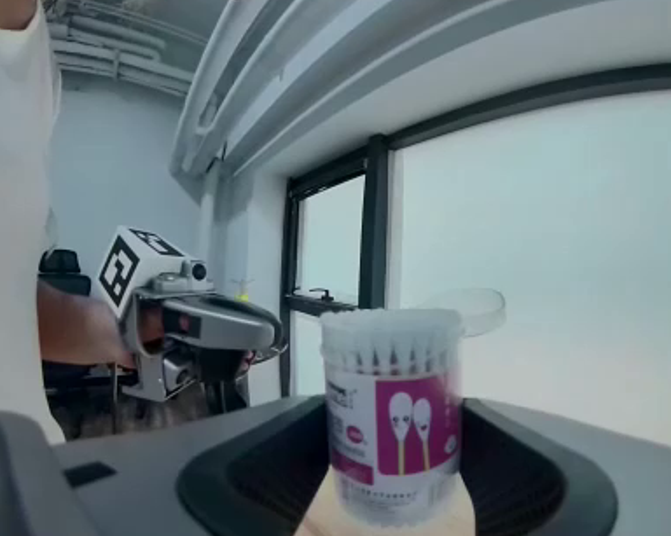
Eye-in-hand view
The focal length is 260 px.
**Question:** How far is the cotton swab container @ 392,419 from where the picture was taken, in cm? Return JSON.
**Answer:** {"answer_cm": 7.2}

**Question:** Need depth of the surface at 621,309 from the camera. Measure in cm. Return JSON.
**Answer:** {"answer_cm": 47.7}

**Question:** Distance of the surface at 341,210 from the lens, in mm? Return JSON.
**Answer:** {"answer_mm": 1570}

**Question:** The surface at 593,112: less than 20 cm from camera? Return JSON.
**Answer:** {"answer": false}

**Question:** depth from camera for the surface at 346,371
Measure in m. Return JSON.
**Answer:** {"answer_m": 0.079}

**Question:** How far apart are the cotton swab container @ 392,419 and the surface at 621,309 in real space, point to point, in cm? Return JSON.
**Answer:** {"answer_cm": 89.5}

